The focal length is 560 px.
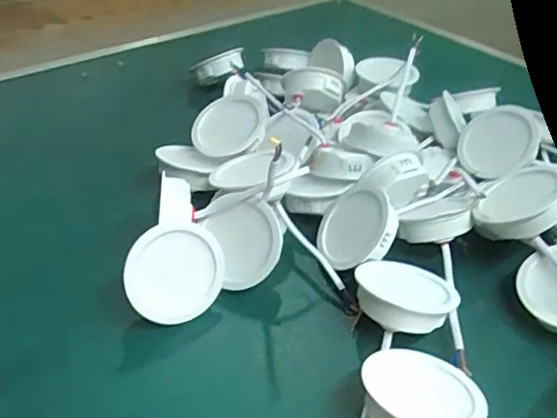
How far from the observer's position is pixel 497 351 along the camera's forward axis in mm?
382

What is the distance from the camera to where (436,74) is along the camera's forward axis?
995 mm

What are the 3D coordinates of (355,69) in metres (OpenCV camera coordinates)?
(0.087, -0.158, 0.635)

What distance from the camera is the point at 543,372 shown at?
37.4cm

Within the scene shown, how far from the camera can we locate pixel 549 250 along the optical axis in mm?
416

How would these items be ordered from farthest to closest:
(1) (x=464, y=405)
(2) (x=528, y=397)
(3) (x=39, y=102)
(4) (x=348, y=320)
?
(3) (x=39, y=102), (4) (x=348, y=320), (2) (x=528, y=397), (1) (x=464, y=405)

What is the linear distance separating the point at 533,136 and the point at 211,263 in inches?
11.79

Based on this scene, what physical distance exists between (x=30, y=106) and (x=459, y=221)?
0.604 metres

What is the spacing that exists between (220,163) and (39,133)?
45.5cm

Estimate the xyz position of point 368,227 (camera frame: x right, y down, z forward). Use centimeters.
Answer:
(6.7, 1.4, 41.7)

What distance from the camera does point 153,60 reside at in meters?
0.798

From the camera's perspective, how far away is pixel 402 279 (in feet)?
1.323

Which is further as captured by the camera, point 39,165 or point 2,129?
point 39,165

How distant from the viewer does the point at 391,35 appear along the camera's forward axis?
91.0 centimetres

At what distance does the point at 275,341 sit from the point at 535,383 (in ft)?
0.571

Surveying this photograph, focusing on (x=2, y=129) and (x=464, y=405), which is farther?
(x=2, y=129)

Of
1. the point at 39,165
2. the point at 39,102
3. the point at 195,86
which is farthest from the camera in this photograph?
the point at 39,165

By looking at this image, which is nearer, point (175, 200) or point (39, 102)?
point (175, 200)

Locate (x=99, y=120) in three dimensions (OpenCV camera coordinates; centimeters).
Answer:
(-26.3, -13.0, 82.5)

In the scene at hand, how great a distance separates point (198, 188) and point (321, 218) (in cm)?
11.4

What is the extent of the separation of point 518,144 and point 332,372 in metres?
0.265

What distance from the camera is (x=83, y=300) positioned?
0.417m

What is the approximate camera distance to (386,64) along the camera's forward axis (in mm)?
651
